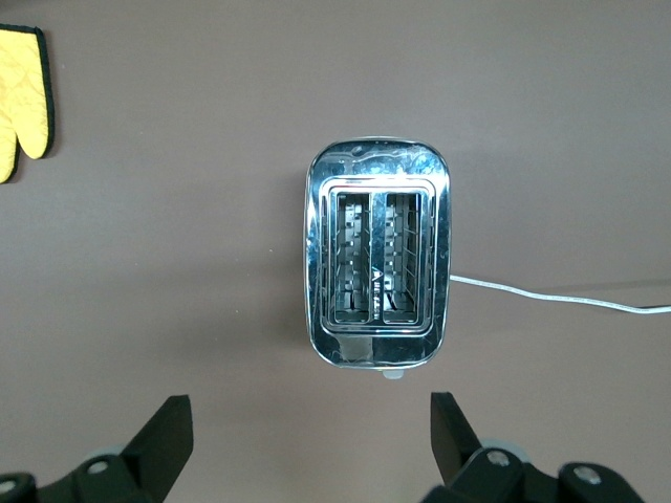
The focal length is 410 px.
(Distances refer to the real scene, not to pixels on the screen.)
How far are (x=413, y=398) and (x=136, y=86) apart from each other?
2.033 ft

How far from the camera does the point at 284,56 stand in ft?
1.865

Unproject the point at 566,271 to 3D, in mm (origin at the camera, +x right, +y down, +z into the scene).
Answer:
(336, 28, 593)

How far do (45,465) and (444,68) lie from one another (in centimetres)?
87.4

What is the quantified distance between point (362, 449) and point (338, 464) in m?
0.047

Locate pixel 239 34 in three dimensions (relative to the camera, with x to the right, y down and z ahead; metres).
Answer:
(-0.139, -0.308, 0.567)

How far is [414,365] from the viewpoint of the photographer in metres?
0.435

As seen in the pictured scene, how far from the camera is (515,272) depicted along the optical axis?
23.45 inches

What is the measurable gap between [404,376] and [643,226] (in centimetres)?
41.2

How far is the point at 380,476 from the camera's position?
643 mm

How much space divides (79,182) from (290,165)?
0.319 m

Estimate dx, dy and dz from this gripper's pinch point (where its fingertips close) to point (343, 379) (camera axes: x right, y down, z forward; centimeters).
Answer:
(1.9, 13.6, 46.1)

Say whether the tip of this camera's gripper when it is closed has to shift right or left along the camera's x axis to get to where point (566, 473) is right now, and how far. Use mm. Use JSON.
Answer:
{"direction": "right", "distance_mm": 66}

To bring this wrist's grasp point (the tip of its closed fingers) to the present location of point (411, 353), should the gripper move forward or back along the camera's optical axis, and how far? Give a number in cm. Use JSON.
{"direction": "forward", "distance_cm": 26.8}

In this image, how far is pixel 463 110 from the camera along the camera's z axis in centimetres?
57.0

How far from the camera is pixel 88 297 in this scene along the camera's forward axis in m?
0.619

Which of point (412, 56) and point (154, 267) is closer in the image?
point (412, 56)

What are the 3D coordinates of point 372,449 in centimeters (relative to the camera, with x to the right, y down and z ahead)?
(5.5, 30.9, 63.7)

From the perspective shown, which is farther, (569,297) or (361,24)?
(569,297)

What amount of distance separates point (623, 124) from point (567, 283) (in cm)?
23.7

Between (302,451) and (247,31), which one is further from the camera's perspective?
(302,451)

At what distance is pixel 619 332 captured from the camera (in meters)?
0.602

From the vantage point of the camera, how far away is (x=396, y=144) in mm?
406

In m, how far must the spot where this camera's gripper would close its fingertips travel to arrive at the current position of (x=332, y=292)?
0.273

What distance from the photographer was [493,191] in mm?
583
